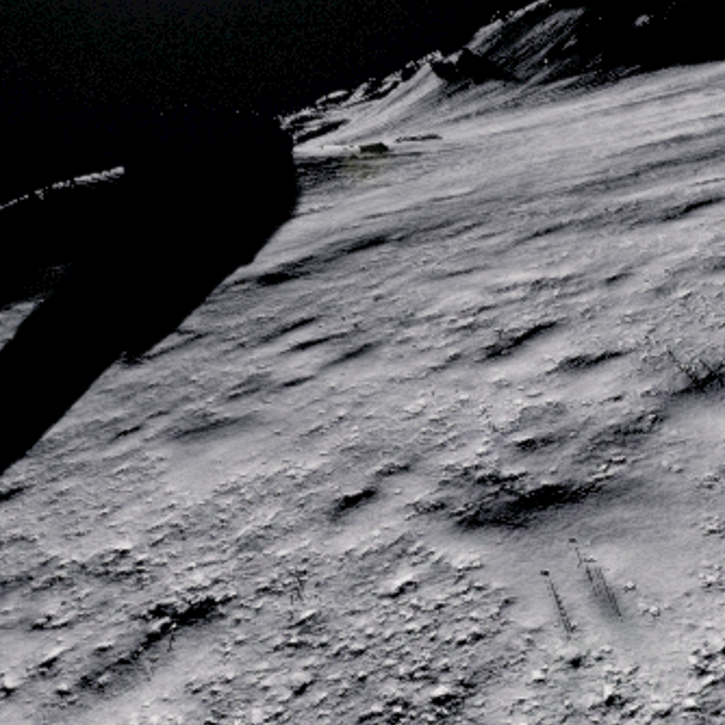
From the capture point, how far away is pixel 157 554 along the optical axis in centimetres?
554

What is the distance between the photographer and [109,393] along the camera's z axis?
10069 millimetres

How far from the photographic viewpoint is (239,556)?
5.11 meters

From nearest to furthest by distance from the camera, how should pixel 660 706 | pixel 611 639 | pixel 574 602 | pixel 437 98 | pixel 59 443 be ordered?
pixel 660 706 < pixel 611 639 < pixel 574 602 < pixel 59 443 < pixel 437 98

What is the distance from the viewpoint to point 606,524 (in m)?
4.01

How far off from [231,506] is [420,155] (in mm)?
22944

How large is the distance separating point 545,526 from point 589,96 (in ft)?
146

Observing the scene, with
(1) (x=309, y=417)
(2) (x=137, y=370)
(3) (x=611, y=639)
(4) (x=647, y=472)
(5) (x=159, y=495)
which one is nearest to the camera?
(3) (x=611, y=639)

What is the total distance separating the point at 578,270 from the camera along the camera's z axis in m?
8.15

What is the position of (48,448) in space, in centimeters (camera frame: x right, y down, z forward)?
(-370, 95, 884)

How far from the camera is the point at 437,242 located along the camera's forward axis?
1203 centimetres

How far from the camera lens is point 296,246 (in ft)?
50.4

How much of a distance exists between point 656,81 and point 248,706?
44.7 meters

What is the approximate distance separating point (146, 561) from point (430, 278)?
18.9 ft

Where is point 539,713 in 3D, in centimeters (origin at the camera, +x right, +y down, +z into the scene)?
(77, 147, 312)

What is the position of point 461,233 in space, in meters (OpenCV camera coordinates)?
(1.79, -2.34, 12.07)

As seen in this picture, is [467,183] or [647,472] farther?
[467,183]

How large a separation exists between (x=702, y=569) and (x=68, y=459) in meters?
6.86

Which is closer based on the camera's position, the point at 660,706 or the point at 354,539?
the point at 660,706

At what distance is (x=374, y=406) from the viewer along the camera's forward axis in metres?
6.58

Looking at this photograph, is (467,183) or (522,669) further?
(467,183)

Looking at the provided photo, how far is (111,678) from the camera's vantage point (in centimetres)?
442

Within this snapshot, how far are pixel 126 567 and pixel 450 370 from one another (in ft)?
10.5
